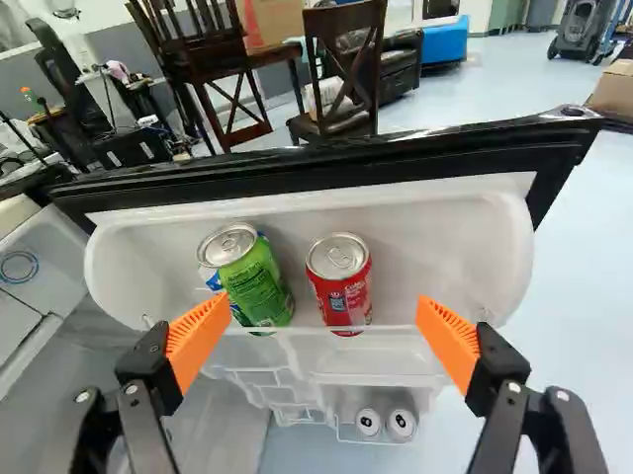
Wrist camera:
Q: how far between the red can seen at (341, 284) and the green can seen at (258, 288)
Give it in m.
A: The distance separating the red can seen at (341, 284) and the green can seen at (258, 288) is roughly 0.076m.
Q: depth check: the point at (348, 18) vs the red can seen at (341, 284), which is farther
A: Looking at the point at (348, 18) and the red can seen at (341, 284), the one further back is the point at (348, 18).
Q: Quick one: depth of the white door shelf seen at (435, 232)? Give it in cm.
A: The estimated depth of the white door shelf seen at (435, 232) from the camera is 21.9cm.
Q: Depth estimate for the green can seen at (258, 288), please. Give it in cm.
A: In camera coordinates, the green can seen at (258, 288) has a depth of 21.0cm.
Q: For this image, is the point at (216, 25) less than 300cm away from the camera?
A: yep
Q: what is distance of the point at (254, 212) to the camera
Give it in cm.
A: From where the picture was taken, the point at (254, 212) is about 20.8cm away.
